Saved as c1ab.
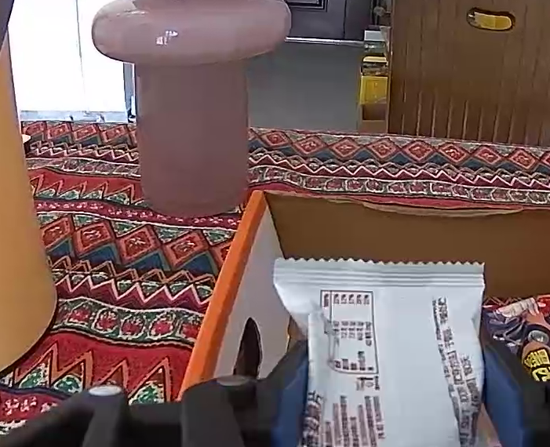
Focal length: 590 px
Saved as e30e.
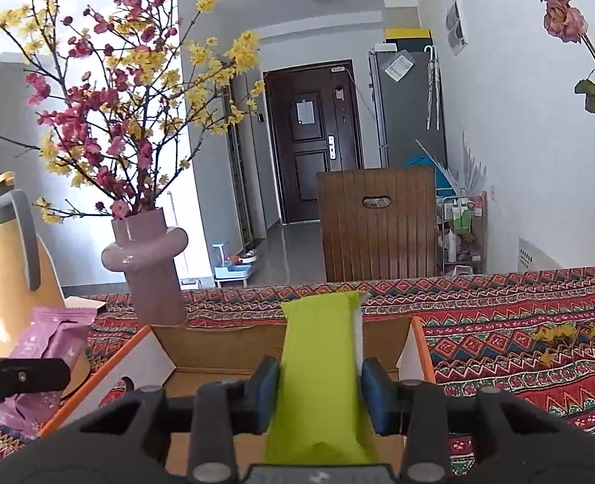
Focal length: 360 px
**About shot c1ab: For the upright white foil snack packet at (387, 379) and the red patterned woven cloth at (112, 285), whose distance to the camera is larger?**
the red patterned woven cloth

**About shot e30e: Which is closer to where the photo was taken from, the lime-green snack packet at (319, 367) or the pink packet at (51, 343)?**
the lime-green snack packet

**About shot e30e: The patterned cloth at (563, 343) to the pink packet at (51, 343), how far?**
about 512 millimetres

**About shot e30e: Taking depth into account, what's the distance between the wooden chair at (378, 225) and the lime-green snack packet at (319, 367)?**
about 1079 millimetres

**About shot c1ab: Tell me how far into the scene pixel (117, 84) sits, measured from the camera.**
about 2736 millimetres

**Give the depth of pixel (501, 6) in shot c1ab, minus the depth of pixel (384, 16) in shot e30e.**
-2372 millimetres

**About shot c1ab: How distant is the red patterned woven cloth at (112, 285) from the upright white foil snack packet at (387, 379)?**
about 266 millimetres

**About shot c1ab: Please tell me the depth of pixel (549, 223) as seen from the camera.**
about 304 millimetres

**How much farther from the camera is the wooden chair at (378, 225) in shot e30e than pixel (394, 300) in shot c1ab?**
1003 millimetres

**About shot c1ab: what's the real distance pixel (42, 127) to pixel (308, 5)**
about 4172 millimetres

